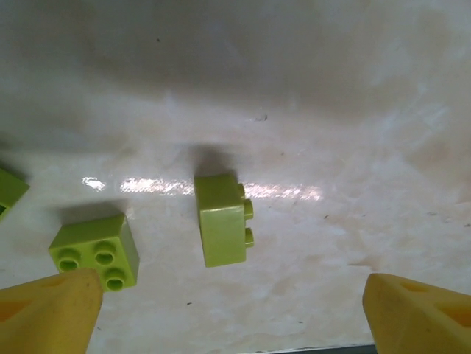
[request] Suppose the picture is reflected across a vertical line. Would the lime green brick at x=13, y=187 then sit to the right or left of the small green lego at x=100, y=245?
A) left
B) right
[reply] B)
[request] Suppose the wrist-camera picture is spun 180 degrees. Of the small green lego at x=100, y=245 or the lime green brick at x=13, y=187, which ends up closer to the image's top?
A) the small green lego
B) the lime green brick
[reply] A)
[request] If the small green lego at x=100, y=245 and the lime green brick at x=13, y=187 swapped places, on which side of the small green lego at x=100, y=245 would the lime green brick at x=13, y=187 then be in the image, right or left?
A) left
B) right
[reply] B)
